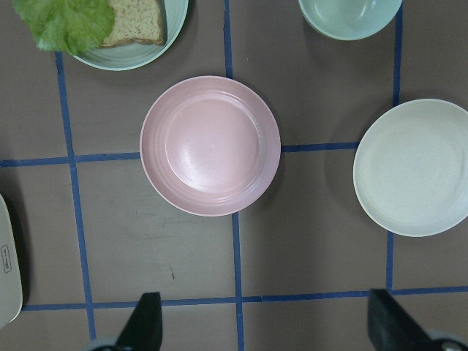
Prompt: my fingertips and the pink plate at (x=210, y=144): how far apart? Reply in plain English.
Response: From the fingertips, the distance to the pink plate at (x=210, y=144) comes to 36.6 cm.

